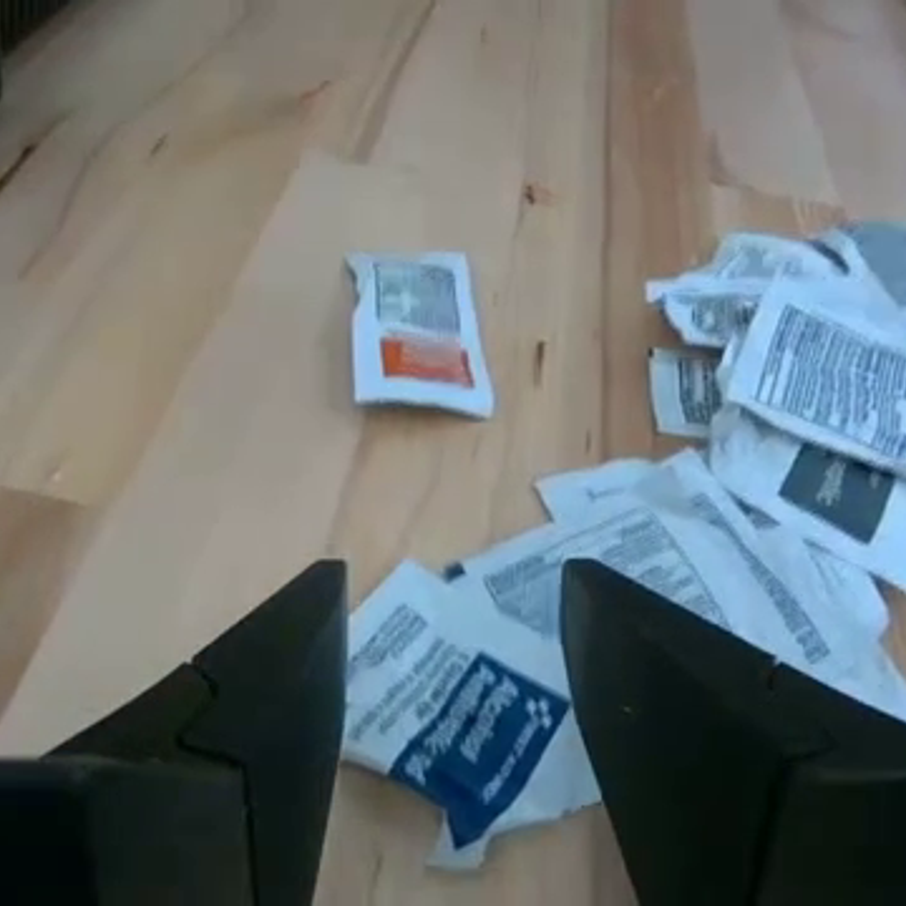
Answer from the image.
Operator question: how far should I jog the arm left/right and up/down to center on the blue label at <461, 713>? Give it in mm. Leave out the unit. Positive means left and up.
Answer:
-3, -31
Along the approach direction, how far must the gripper still advance to reach the blue label at <461, 713>? Give it in mm. Leave out the unit.
Answer:
16
